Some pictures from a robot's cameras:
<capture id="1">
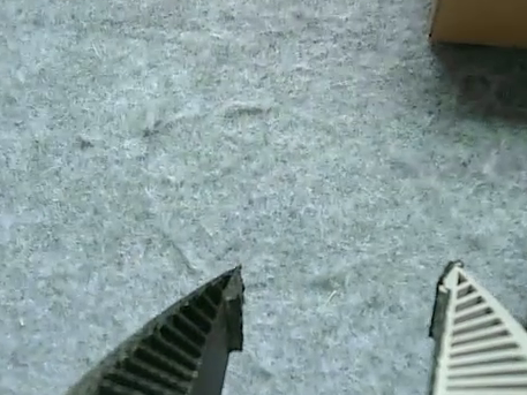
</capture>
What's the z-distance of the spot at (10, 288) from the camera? ~19.3 cm
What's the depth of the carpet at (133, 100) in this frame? ~20.7 cm
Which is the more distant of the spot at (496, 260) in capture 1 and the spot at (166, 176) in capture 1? the spot at (166, 176) in capture 1
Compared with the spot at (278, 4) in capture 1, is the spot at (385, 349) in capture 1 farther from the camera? no
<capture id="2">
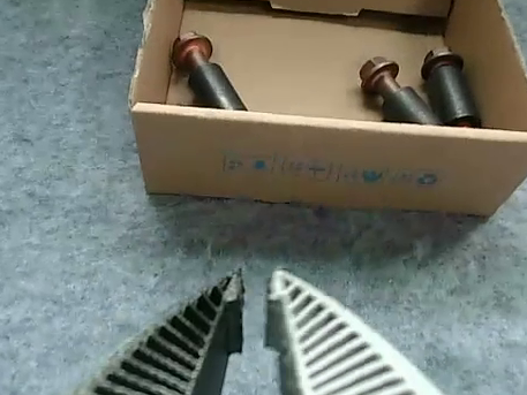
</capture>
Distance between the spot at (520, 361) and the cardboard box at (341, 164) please ~9.8 cm
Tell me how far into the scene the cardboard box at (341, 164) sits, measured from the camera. ~19.8 cm
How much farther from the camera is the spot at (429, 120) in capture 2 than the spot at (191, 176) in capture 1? 3.9 cm
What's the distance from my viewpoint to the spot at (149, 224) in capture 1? ~19.0 cm
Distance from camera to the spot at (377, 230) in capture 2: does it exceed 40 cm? no
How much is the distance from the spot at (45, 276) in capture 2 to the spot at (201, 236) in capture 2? ~6.0 cm
